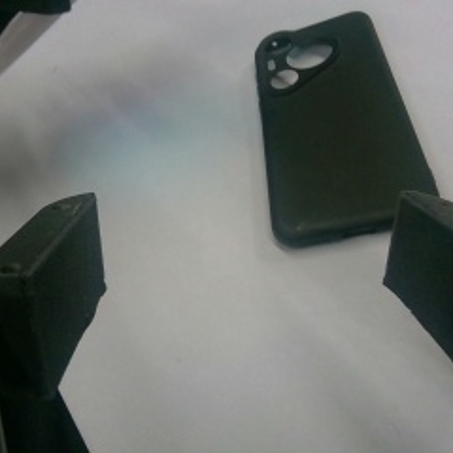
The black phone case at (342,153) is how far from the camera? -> It's 21.0cm away.
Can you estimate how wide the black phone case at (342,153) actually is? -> 7.5cm or so.
